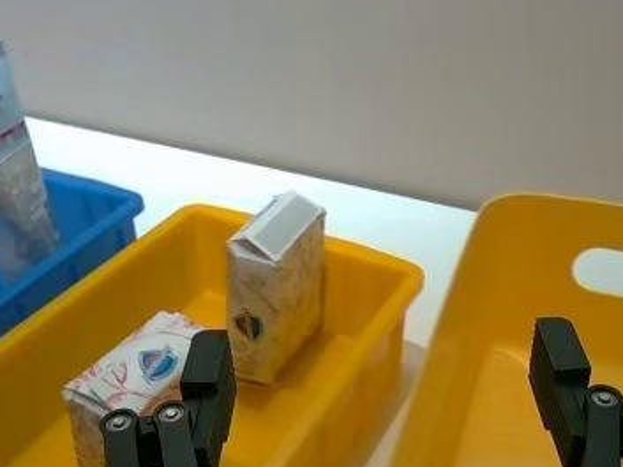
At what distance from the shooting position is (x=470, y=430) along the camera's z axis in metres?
0.41

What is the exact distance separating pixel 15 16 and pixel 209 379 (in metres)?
0.70

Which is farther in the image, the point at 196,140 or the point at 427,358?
the point at 196,140

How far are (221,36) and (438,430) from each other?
1.426 feet

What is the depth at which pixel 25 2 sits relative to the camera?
739mm

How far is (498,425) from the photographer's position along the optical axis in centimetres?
41.2

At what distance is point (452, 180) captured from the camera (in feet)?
2.06

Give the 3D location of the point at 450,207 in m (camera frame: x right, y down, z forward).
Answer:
(0.130, -0.024, 0.642)

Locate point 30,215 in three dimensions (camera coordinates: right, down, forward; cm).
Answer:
(-18.7, -1.1, 47.8)

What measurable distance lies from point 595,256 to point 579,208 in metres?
0.17

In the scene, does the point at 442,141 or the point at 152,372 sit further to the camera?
the point at 442,141

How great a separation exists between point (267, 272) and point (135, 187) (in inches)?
13.49

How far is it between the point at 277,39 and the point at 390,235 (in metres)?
0.20

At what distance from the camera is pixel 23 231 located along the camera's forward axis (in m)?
0.48

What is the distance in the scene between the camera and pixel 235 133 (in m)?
0.71

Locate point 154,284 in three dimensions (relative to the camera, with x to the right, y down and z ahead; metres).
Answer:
(-0.103, 0.034, 0.463)

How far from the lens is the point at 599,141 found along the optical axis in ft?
1.80

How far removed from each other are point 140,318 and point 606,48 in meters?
0.39

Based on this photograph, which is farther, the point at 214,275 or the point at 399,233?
the point at 399,233

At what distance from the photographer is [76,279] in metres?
0.46

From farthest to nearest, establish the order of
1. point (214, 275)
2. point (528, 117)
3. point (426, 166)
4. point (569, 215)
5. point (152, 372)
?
point (426, 166)
point (528, 117)
point (214, 275)
point (569, 215)
point (152, 372)

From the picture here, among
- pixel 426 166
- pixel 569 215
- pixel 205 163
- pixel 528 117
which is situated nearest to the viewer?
pixel 569 215

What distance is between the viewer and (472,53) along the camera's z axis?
22.12 inches
